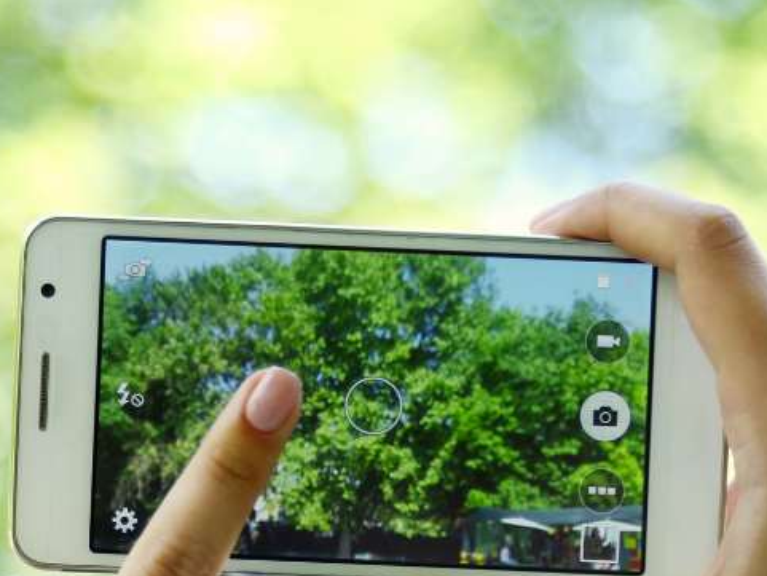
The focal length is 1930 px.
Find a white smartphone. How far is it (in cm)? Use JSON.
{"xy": [391, 401], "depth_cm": 39.2}
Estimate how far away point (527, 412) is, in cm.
39.3
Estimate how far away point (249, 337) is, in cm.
39.0
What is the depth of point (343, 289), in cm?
39.2
